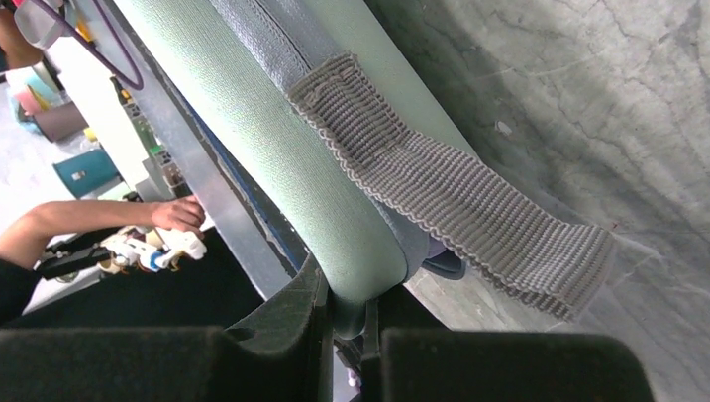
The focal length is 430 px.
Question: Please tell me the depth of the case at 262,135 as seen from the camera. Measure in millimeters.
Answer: 101 mm

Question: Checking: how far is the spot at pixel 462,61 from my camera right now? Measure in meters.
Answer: 0.111 m

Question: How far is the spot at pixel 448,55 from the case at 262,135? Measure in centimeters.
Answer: 5.4 cm

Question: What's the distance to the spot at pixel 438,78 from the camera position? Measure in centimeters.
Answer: 12.2 cm

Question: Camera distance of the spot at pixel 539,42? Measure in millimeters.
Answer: 90 mm

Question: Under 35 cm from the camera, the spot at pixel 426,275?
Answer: yes

